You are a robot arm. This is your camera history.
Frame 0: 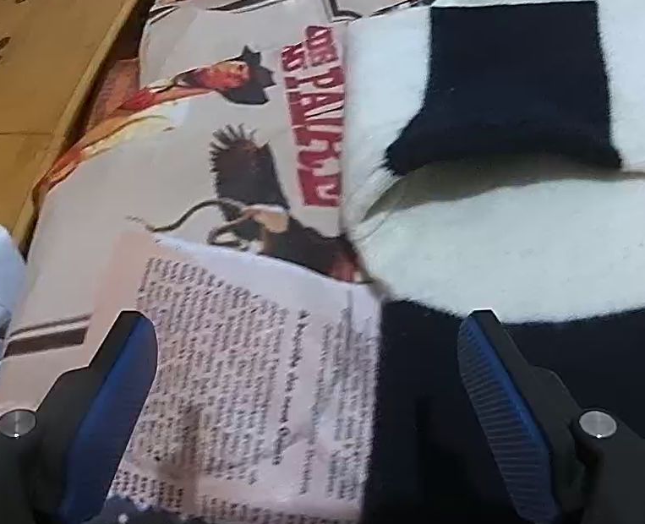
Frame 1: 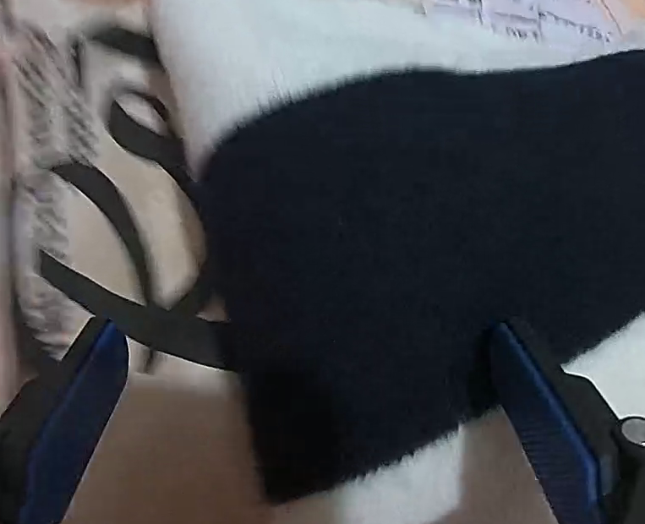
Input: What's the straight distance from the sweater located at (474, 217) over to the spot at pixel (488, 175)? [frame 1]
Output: 13 mm
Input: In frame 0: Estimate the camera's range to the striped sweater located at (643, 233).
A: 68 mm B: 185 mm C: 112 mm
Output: B: 185 mm
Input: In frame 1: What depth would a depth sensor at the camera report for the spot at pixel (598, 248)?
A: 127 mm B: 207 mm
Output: A: 127 mm
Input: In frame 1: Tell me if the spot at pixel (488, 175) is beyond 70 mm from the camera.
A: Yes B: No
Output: A: Yes
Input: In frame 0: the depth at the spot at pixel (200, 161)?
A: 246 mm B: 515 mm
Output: A: 246 mm
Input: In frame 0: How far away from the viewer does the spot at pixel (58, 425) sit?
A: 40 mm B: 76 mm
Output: B: 76 mm
